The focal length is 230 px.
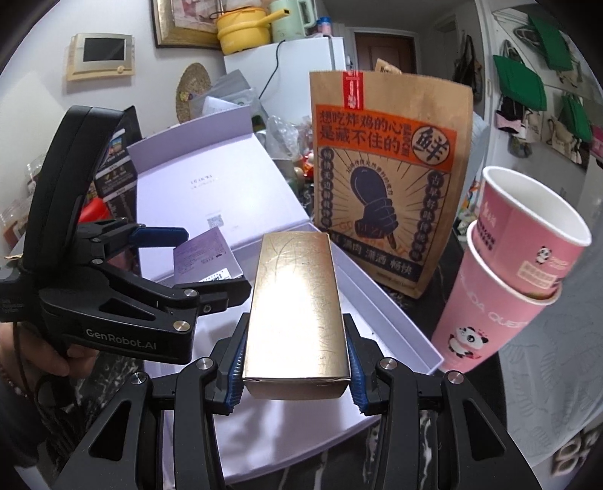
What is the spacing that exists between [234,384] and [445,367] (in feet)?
0.632

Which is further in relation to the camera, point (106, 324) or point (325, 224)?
point (325, 224)

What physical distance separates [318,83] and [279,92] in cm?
78.7

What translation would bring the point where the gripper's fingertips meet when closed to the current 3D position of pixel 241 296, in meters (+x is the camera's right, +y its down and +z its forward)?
(-0.035, -0.012, 0.011)

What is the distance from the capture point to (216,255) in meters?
0.168

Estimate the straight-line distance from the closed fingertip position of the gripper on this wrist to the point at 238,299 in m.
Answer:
0.040

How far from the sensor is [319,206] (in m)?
0.270

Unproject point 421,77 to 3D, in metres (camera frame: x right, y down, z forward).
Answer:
(0.095, -0.137, 0.117)

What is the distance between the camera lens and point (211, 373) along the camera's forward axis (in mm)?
72

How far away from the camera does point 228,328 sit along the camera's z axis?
0.799ft

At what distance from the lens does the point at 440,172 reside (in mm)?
158

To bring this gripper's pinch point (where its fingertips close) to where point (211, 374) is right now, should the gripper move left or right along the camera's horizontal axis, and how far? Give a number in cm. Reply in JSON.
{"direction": "left", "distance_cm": 3.2}

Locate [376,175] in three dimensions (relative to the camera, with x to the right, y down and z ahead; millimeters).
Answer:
(76, -78, 204)

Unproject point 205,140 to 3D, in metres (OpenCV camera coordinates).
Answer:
(-0.156, -0.199, 0.339)

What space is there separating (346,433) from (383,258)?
7.26 inches

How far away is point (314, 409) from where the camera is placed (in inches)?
6.65

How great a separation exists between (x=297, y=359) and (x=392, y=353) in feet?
0.507

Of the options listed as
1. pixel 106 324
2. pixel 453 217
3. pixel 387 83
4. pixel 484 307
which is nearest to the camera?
pixel 106 324

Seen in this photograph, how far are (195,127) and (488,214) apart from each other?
400 millimetres

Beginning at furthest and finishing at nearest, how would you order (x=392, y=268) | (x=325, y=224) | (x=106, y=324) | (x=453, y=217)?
(x=325, y=224) → (x=392, y=268) → (x=453, y=217) → (x=106, y=324)

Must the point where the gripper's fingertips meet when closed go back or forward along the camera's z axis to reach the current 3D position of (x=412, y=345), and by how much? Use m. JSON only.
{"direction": "forward", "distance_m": 0.037}

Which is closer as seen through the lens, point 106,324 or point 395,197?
point 106,324

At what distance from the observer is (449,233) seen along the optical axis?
0.606ft

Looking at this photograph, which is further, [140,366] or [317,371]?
[140,366]

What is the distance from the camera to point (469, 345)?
0.425 feet

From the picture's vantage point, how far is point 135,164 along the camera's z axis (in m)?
0.301

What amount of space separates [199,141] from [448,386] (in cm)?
42.7
